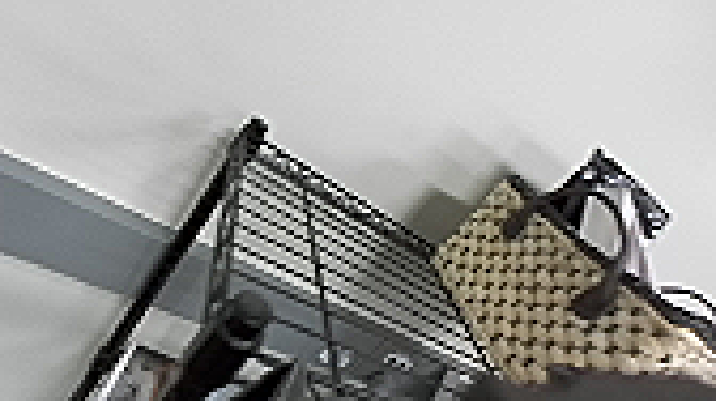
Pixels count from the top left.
The camera sees the spot at pixel <632, 121> at a depth of 0.659m.
The distance from the camera to the spot at pixel <381, 100> comes out to 0.561m.
The spot at pixel <87, 87> appears at a camera distance of 0.484m.
In this photo, of the spot at pixel <57, 322> and the spot at pixel <40, 66>, the one closer to the camera is the spot at pixel <40, 66>.
